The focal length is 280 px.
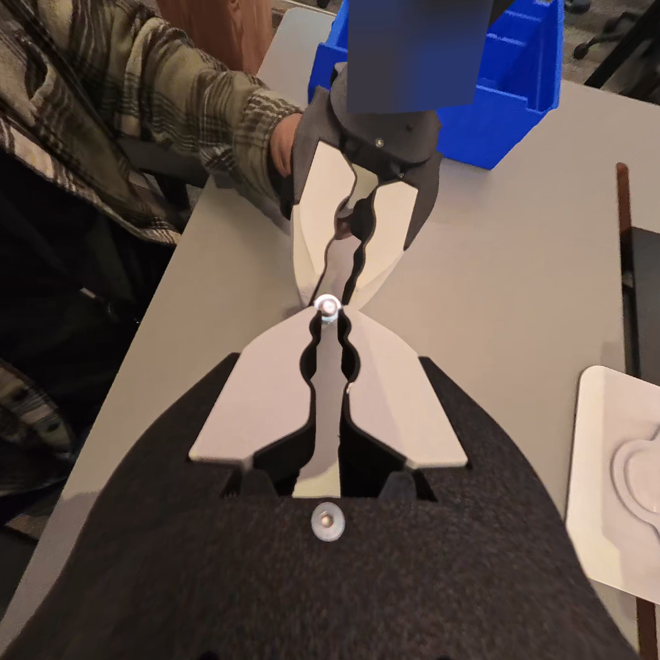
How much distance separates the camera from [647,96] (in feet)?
4.982

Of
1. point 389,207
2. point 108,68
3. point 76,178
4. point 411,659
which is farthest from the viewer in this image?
point 108,68

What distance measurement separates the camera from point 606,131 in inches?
17.93

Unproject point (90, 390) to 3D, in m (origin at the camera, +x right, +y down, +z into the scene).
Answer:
(-0.292, 0.074, 0.338)

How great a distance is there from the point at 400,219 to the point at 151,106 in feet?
1.046

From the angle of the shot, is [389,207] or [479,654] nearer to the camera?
[479,654]

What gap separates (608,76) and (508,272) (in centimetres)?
108.2

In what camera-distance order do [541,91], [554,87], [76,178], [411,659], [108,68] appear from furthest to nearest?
[541,91] → [554,87] → [108,68] → [76,178] → [411,659]

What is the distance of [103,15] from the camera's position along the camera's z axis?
25.2 cm

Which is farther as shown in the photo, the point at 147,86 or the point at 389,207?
the point at 147,86

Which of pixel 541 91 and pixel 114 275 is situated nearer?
pixel 114 275

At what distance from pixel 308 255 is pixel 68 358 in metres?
0.306

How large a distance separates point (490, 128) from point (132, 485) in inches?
18.91

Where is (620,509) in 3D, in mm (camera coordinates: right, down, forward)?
(314, 194, 298)

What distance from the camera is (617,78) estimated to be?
161.7cm

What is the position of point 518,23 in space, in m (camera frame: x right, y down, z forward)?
(0.270, -0.440, 0.397)

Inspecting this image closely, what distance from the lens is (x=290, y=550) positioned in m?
0.045

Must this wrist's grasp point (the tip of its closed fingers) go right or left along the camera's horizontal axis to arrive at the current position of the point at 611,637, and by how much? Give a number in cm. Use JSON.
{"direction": "right", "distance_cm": 4.2}

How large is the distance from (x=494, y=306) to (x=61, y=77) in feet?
1.620

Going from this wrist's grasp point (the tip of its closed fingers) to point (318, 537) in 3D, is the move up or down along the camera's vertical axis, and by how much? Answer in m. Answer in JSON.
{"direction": "down", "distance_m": 0.045}

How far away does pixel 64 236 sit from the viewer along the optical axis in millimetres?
254

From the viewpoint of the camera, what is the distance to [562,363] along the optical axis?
0.343 meters

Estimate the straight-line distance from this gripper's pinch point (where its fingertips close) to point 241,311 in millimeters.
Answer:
214

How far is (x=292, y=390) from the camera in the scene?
81 mm

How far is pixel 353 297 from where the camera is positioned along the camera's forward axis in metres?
0.163

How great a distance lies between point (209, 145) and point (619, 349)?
54.6 centimetres

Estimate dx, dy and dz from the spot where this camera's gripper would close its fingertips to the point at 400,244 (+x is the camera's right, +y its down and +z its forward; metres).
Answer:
(0.043, -0.043, 0.026)
